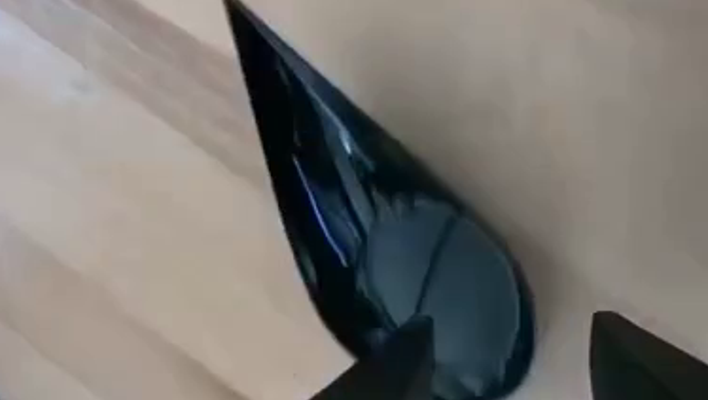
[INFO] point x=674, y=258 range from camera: 11.4 cm
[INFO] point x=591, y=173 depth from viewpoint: 11.9 cm
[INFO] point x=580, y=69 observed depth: 11.4 cm
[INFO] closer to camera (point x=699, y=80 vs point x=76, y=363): Point x=699, y=80
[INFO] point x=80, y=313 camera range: 23.7 cm
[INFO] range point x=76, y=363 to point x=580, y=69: 22.0 cm
